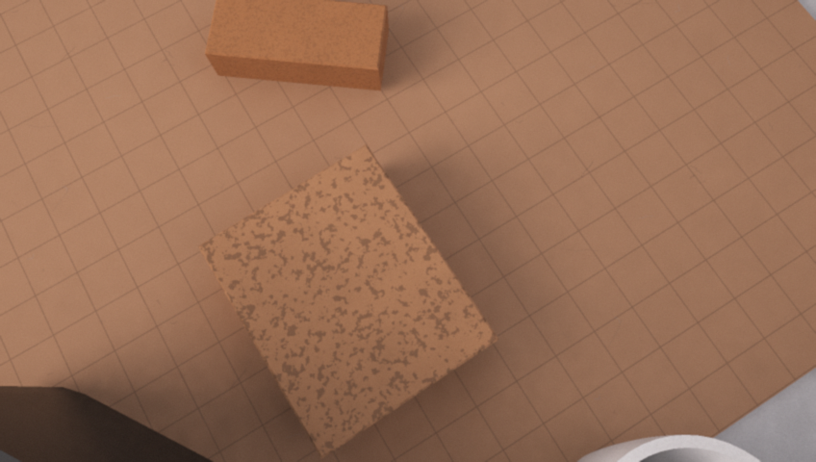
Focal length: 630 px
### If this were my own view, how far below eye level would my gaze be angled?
approximately 75°

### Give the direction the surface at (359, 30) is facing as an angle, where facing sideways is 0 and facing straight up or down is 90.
approximately 90°

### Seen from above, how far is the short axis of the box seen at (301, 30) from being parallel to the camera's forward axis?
approximately 6°

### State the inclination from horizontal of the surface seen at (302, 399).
approximately 0°

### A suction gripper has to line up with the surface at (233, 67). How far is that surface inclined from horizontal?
approximately 90°

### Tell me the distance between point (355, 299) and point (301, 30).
approximately 12.5 cm

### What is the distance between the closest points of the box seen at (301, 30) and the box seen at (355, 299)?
approximately 3.9 cm

